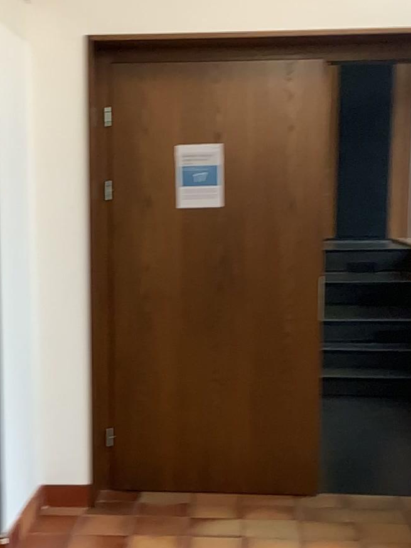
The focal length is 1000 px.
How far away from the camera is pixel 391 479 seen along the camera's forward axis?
498 centimetres

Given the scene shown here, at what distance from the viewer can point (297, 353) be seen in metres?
4.87

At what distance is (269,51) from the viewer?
4.76 meters

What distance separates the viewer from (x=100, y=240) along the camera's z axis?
484 centimetres

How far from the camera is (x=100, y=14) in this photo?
450cm

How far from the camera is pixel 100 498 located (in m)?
4.80

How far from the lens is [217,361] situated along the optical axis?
16.1 ft

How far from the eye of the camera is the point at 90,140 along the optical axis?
15.6 ft

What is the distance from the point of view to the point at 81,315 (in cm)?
473

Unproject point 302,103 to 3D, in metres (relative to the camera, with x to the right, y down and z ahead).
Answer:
(0.45, -0.80, 4.77)
